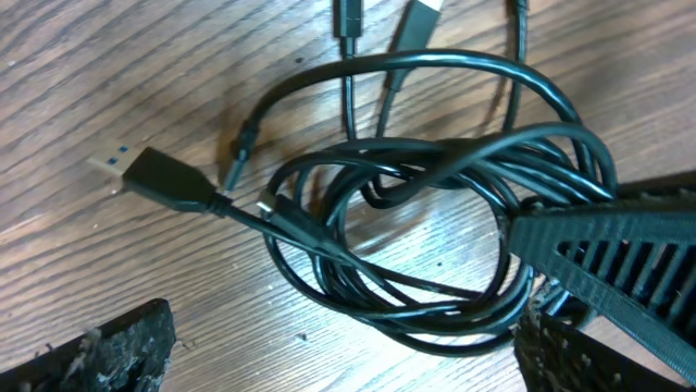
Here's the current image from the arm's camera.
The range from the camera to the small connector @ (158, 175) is 13cm.
